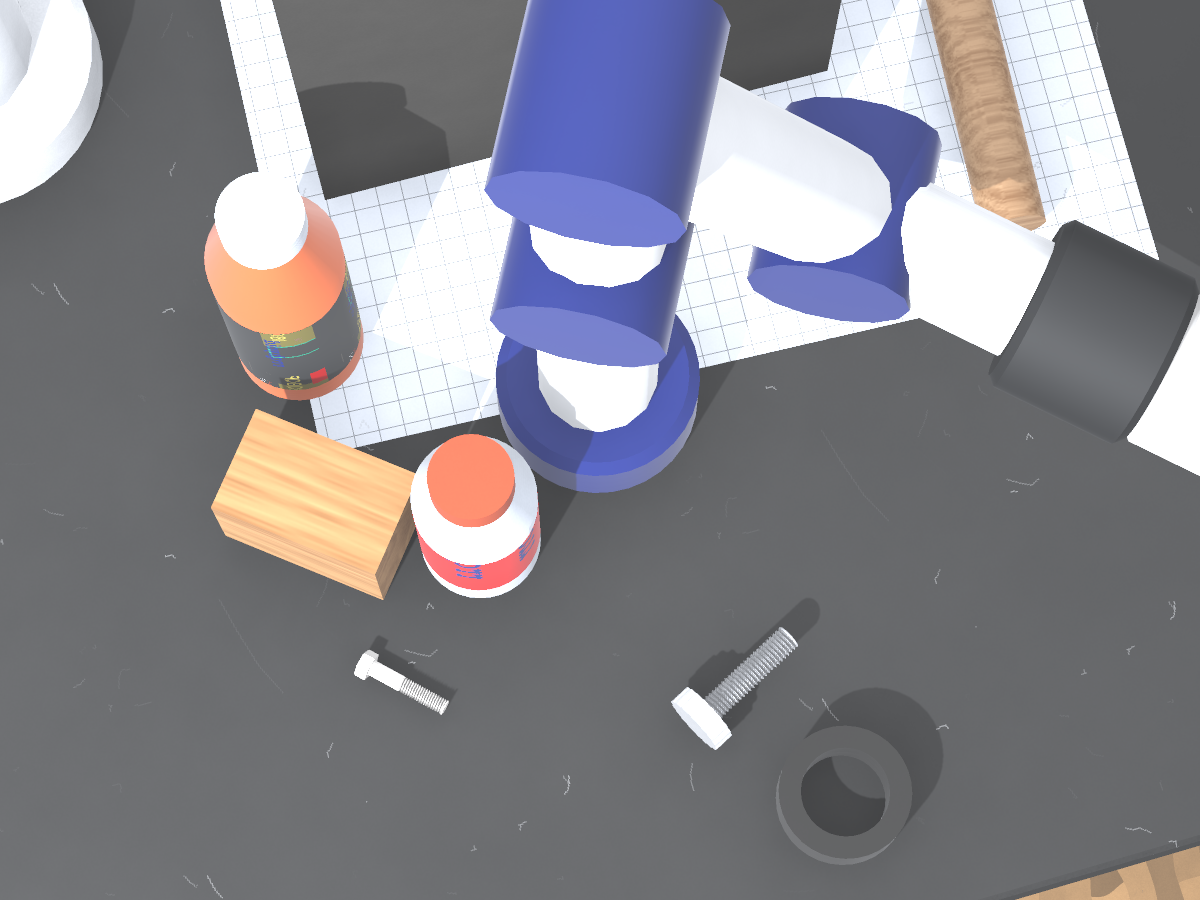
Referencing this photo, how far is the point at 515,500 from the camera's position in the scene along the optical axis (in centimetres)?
110.1

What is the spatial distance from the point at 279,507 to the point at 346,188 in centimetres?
14.0

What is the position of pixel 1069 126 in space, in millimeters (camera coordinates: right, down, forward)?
(180, -124, 1222)

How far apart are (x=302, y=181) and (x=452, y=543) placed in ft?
0.610

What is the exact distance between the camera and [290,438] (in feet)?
3.754

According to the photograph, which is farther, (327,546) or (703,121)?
(327,546)

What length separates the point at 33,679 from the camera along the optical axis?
1170 mm

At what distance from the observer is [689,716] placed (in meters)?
1.146

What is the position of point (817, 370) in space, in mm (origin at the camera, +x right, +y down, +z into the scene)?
(82, -30, 1199)

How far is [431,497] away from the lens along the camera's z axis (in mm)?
1088

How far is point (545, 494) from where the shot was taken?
3.895 ft

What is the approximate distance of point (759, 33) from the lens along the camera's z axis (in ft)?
3.833

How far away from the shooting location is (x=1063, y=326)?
1073 mm

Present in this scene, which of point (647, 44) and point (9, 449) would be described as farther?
point (9, 449)

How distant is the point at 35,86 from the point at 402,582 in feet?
0.758

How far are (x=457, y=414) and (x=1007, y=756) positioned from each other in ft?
0.789

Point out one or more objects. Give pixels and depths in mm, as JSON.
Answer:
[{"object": "bottle", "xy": [283, 288], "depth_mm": 1080}, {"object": "bolt", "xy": [731, 690], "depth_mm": 1154}]
